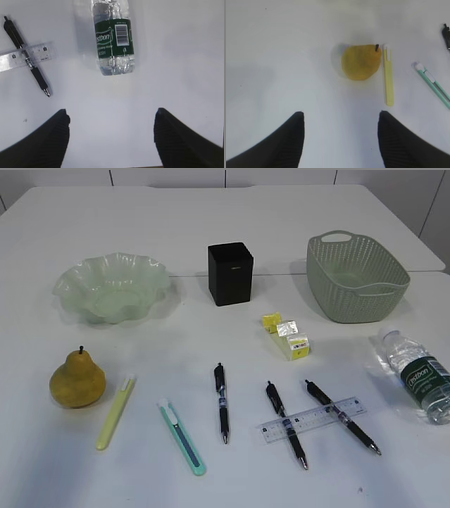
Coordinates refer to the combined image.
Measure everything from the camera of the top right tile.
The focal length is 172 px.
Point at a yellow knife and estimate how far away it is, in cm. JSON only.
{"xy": [387, 75], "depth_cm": 35.9}
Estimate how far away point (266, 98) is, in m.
0.339
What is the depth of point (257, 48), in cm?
34.8
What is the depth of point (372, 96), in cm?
35.8
